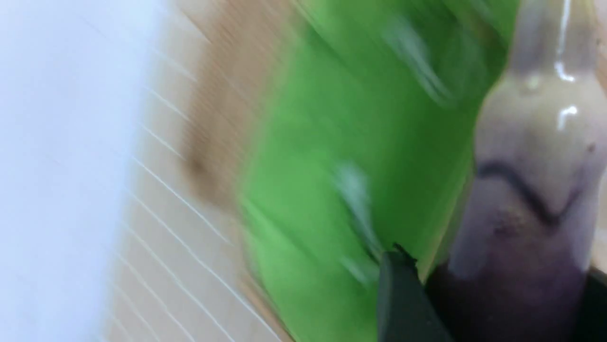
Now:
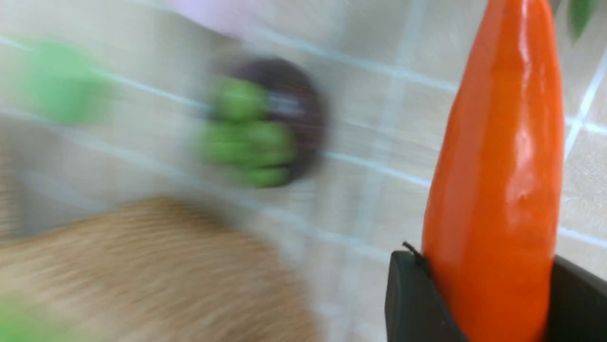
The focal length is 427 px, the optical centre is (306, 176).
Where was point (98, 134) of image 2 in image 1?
out of view
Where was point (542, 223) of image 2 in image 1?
moved
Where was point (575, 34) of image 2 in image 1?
out of view
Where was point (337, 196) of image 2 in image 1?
out of view
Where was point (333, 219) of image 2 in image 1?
out of view
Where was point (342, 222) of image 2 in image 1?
out of view
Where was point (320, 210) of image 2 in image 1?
out of view
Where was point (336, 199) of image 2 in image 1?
out of view
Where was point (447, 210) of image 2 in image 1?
moved
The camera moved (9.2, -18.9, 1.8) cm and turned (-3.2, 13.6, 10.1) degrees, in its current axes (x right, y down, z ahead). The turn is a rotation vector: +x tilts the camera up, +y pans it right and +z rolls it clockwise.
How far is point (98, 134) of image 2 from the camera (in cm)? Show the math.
In image 1: out of view, so can't triangulate
Depth ≈ 33.7 cm
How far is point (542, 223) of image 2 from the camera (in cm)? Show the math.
In image 1: it moved, so can't triangulate
Depth ≈ 9.0 cm
